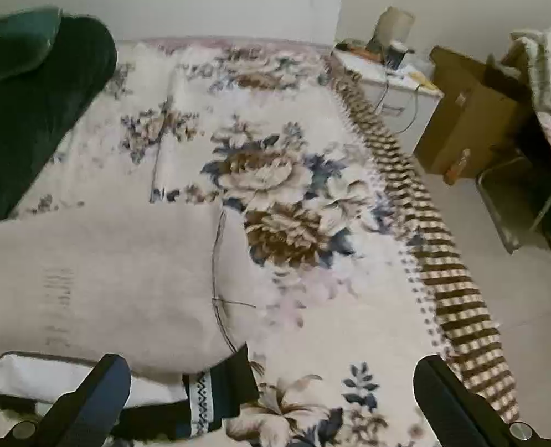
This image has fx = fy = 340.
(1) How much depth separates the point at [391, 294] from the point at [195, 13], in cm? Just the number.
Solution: 60.9
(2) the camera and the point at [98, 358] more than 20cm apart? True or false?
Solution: true
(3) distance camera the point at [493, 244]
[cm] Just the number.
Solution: 142.8
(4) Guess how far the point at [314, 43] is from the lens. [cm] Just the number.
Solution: 134.1
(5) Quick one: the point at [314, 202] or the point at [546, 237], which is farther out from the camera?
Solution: point at [546, 237]
